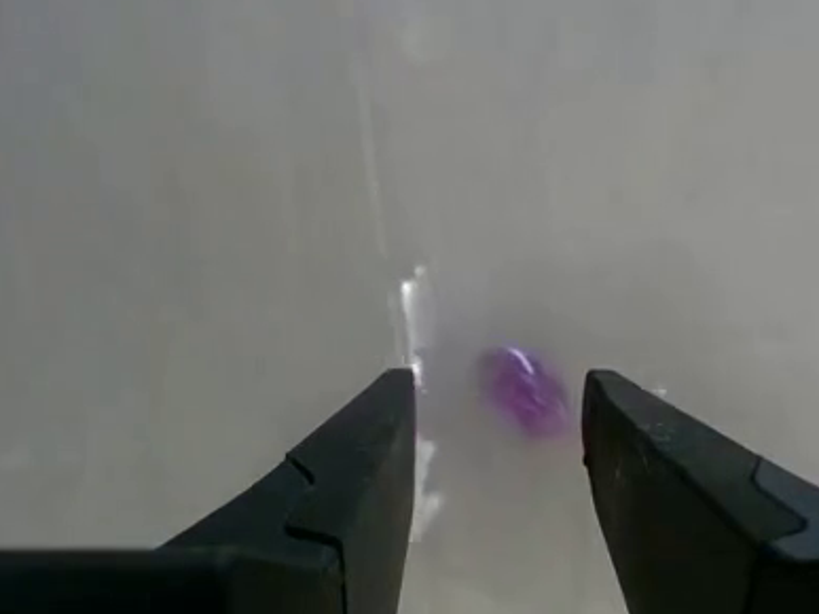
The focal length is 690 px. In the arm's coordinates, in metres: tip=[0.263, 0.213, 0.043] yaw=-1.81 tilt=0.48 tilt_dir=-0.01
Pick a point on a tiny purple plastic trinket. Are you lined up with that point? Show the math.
Tiny purple plastic trinket: at (523, 384)
Where the gripper would land: (524, 400)
Error right in the picture ≈ 0.000 m
Error up in the picture ≈ 0.003 m
Picture right, in the arm's axes = (cos(yaw), sin(yaw)) = (cos(-1.81), sin(-1.81)) = (-0.237, -0.972)
Picture up, in the arm's axes = (-sin(yaw), cos(yaw)) = (0.972, -0.237)
Move = error right × picture right + error up × picture up = 0.000 × (-0.237, -0.972) + 0.003 × (0.972, -0.237) = (0.003, -0.001) m
Target = tip + move = (0.263, 0.213) + (0.003, -0.001) = (0.266, 0.212) m
Length of the move = √(0.003² + (-0.001)²) = 0.003 m
Lined up (within 0.02 m)? 0.003 < 0.02, so yes
